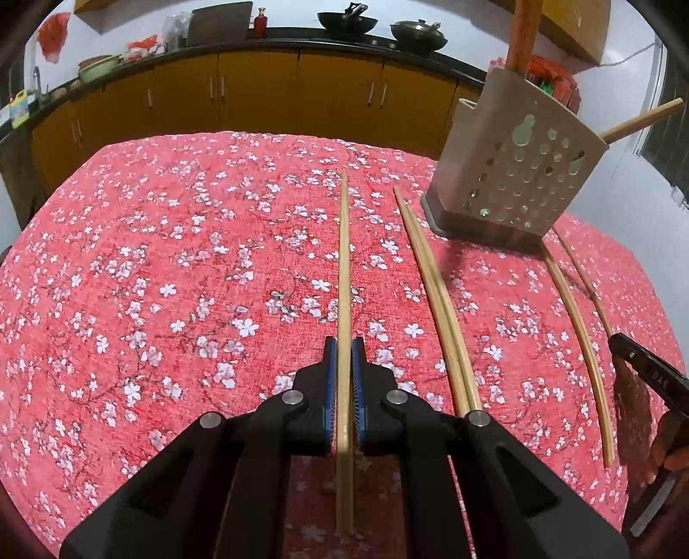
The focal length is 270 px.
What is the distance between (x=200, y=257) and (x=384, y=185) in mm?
176

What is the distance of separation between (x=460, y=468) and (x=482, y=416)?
0.054ft

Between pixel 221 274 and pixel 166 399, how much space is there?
80mm

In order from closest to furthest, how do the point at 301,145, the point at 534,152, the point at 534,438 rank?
the point at 534,438, the point at 534,152, the point at 301,145

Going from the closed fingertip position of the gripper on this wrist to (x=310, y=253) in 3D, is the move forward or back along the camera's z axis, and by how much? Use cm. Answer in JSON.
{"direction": "forward", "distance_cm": 4.2}

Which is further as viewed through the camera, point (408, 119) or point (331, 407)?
point (408, 119)

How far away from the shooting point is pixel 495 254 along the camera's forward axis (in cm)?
21.1

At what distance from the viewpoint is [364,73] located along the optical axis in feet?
3.089

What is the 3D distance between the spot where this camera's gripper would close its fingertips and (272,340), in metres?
0.036

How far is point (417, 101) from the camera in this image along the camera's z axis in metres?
1.048

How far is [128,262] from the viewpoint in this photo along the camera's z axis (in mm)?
140

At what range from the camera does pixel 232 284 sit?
0.146 m

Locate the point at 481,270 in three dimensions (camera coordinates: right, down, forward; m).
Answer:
(0.110, -0.007, 0.192)

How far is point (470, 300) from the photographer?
6.64 inches

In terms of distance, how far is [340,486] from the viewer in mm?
86

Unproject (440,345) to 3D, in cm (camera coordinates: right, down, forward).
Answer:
(5.6, 3.8, 14.3)

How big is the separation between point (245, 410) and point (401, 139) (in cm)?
140.7

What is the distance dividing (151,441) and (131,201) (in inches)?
8.11

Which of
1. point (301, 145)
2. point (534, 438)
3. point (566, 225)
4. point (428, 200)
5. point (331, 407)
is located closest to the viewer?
point (331, 407)

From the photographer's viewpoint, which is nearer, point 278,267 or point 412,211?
point 278,267

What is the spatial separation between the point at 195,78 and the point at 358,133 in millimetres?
888

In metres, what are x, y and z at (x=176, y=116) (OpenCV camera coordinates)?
(-0.866, -0.845, 0.979)

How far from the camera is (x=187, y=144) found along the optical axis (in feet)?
0.834

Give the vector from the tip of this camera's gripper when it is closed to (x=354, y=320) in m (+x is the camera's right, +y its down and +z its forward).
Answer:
(0.006, -0.012, 0.015)

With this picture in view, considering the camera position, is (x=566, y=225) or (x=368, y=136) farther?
(x=368, y=136)

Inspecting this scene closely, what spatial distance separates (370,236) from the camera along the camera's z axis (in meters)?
0.193

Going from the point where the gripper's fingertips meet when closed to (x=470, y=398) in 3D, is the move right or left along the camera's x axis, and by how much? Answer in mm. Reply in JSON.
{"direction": "right", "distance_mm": 67}
